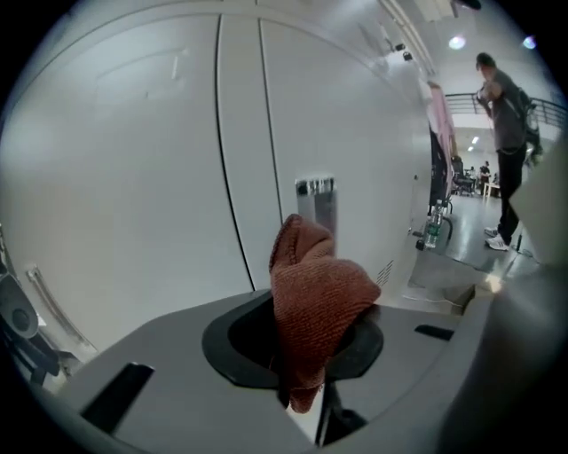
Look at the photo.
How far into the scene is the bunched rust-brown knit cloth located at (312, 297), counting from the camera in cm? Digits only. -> 7.0
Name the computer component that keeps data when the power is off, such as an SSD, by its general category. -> Non-volatile storage
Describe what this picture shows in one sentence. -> A wrist or gripper camera view shows a bunched reddish-brown cloth at the gripper in front of large white cabinet-like panels, with a person standing in a bright indoor space at the right.
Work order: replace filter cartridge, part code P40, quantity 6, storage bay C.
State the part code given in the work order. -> P40
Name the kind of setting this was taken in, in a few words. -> A bright indoor workspace
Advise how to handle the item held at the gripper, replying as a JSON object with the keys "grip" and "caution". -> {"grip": "pinch a thick fold firmly", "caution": "keep loose ends from snagging or dragging"}
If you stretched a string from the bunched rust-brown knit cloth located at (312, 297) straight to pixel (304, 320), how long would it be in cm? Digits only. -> 1.4
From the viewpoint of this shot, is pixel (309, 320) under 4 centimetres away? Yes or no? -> No.
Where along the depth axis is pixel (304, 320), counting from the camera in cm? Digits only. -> 6.6
